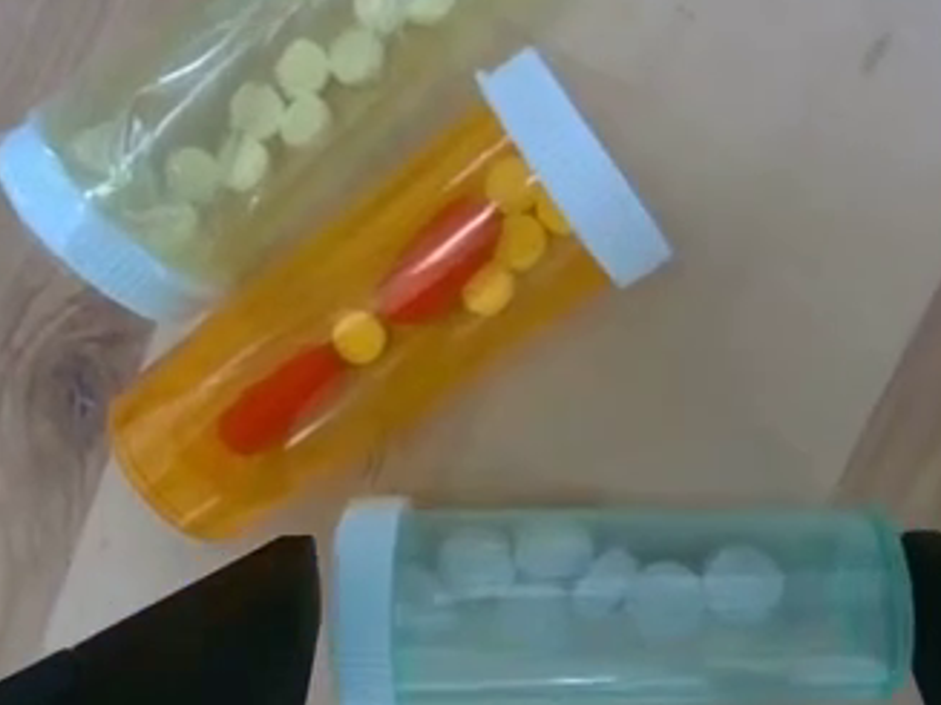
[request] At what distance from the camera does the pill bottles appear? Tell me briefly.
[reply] It's about 4.1 inches away.
